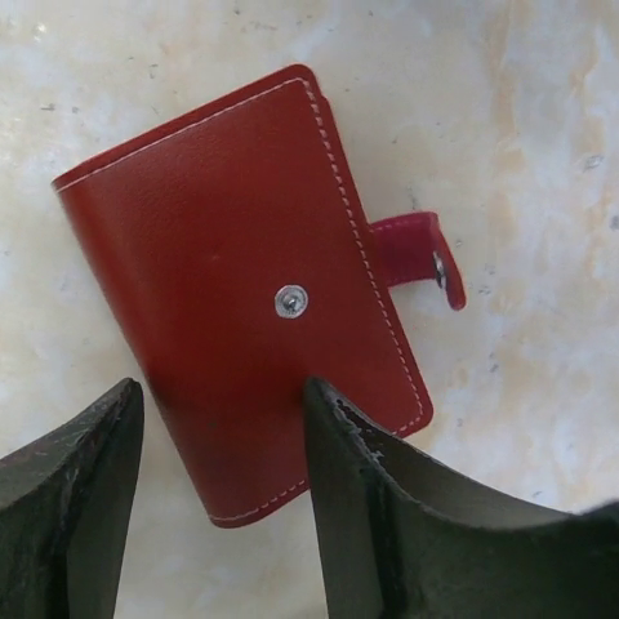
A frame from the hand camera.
<question>How far in the gripper's pointing direction does the dark red card holder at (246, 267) lie beyond the fingertips in metres? Format: JSON</question>
<answer>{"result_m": 0.016}</answer>
<question>From the jaws, how far left or right is the dark red card holder in metres? Format: JSON Positive means left.</question>
<answer>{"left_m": -0.006}</answer>
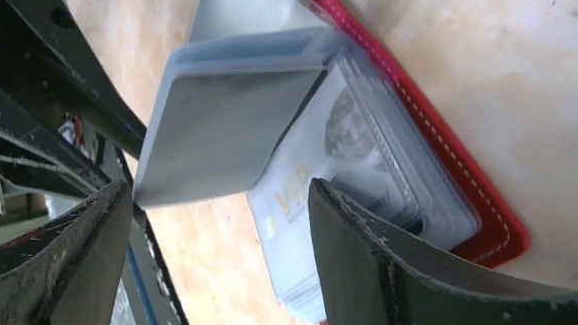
<question>From the jaws, how far left or right is the dark red card holder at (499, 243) in metres? Format: JSON Positive means left.</question>
<answer>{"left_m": -0.075}</answer>
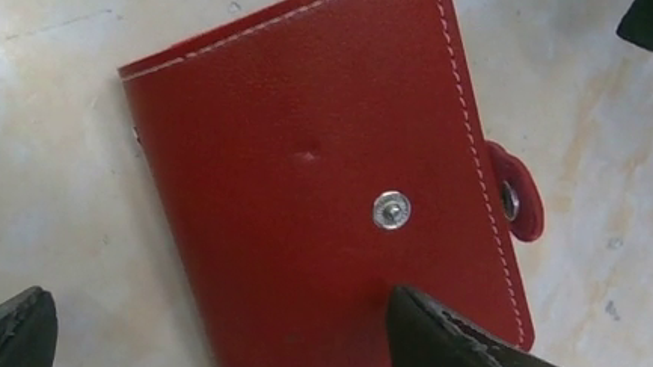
<question>From the jaws, how far left or right is the dark red card holder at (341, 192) in metres? Format: JSON Use signs: + is left.</question>
<answer>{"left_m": -0.027}</answer>
